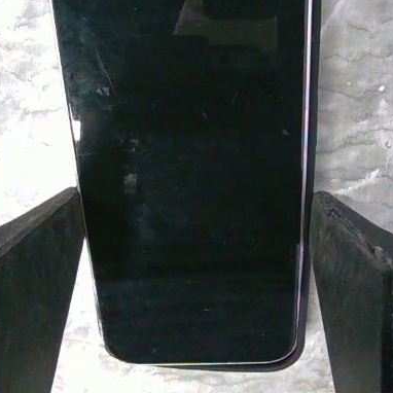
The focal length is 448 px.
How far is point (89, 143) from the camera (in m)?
0.14
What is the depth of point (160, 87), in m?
0.13
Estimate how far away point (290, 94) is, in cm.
12.7
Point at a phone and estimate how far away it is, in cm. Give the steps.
Pixel: (184, 84)
Opposite edges: (73, 145), (315, 145)
Span in the image = 315 − 73 = 242 px
Actual span ≈ 7.5 cm
Distance from the camera = focal length × actual span / span in the image = 448 × 7.5 / 242 = 13.9 cm
